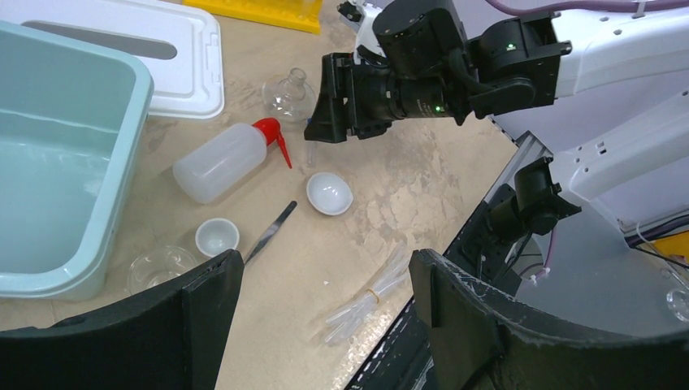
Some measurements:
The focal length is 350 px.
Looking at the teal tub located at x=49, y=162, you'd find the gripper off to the right in this shot.
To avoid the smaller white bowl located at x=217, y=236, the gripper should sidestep right.
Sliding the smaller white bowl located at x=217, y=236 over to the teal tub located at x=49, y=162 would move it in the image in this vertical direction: up.
